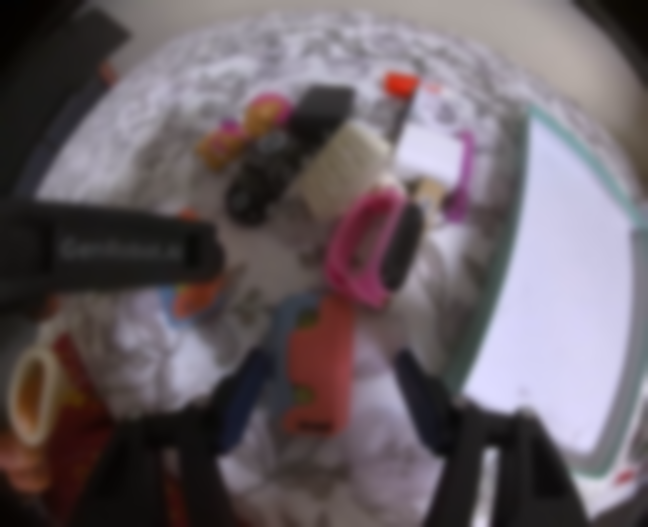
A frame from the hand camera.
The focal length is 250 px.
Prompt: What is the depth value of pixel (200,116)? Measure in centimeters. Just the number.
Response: 18.9

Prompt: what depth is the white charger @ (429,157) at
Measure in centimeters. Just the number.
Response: 12.7

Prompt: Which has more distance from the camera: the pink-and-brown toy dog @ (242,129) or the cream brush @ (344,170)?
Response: pink-and-brown toy dog

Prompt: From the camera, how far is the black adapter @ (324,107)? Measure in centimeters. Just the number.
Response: 13.9

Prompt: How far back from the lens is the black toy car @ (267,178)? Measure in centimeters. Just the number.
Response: 13.5

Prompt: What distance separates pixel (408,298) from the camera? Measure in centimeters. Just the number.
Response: 13.4

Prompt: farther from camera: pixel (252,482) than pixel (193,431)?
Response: Yes

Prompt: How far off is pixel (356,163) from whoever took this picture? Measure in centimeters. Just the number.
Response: 10.4

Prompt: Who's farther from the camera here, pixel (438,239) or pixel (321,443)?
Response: pixel (438,239)

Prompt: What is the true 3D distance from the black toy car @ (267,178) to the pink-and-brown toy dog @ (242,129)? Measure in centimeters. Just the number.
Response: 5.6

